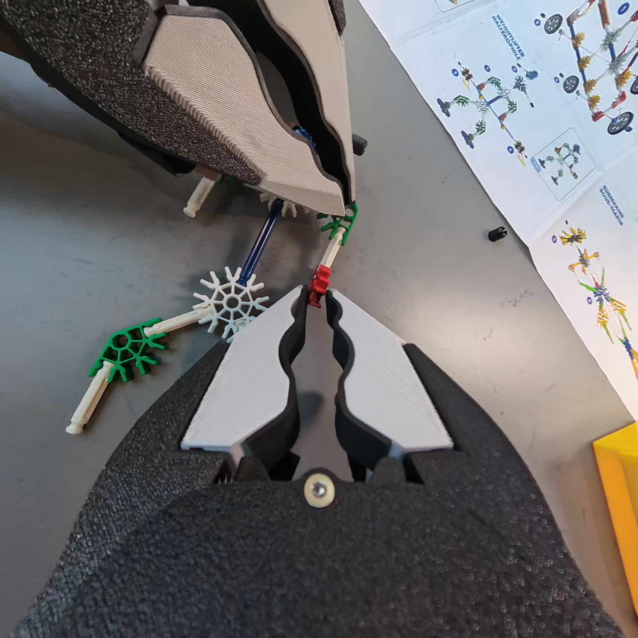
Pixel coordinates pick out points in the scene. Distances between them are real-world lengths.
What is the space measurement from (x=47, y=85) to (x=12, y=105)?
0.019 m

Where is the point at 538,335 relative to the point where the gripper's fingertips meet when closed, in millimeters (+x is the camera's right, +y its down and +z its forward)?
(173, 27, 58)

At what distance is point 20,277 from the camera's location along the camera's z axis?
12.4 centimetres

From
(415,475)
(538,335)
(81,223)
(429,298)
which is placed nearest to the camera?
(415,475)

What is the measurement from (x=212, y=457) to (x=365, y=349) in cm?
5.6

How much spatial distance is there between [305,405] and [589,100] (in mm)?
383

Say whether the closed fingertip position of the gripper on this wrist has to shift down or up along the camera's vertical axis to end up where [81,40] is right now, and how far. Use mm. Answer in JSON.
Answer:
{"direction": "up", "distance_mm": 43}

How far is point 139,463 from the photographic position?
2.35 inches

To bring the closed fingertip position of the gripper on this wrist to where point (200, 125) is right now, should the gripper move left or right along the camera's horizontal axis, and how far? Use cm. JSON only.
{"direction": "left", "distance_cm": 3.4}

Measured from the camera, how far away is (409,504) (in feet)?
0.164

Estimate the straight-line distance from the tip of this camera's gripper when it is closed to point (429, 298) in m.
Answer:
0.084

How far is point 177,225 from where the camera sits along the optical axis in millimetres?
146

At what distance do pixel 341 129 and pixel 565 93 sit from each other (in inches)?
11.68

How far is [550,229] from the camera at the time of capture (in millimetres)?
227

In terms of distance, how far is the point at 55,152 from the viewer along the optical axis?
0.438 feet

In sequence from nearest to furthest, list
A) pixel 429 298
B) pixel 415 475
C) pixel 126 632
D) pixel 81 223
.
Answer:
1. pixel 126 632
2. pixel 415 475
3. pixel 81 223
4. pixel 429 298

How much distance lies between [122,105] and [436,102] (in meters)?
0.234

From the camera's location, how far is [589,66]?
9.85 inches

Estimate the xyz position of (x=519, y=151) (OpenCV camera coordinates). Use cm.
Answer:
(17.1, -14.4, 22.9)

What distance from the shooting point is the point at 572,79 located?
0.832ft

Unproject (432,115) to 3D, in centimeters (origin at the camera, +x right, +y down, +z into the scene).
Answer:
(8.7, -15.7, 20.7)

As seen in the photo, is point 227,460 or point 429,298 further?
point 429,298

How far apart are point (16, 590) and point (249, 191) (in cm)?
21.1

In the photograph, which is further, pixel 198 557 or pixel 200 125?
pixel 200 125

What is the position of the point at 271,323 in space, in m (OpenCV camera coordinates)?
(-0.019, 0.002, 0.105)

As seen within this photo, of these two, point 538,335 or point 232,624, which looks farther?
point 538,335

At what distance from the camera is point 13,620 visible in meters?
0.109
